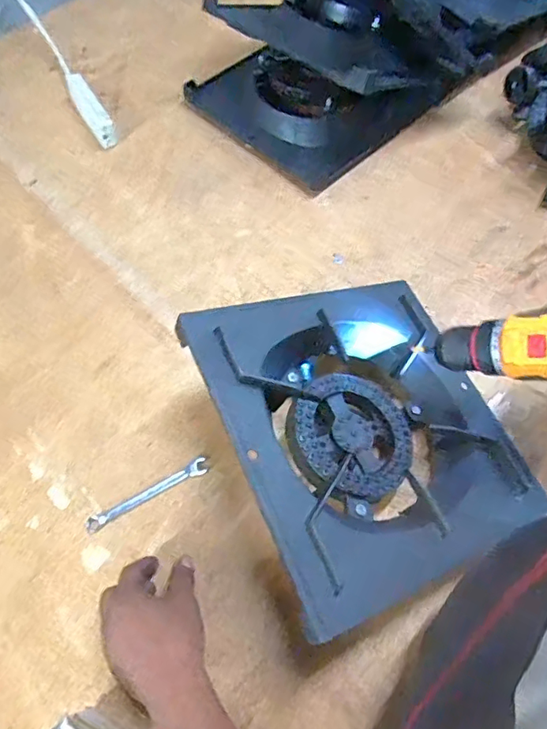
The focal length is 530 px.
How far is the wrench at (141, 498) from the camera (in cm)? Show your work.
Edge pixels: (85, 527), (208, 461)
Actual size parallel to the image plane: about 15.0 cm
Size in the image = sqrt((208 - 85)^2 + (527 - 461)^2) = 140 px
Distance = focal length * actual size / size in the image = 530 * 15.0 / 140 = 56.8 cm
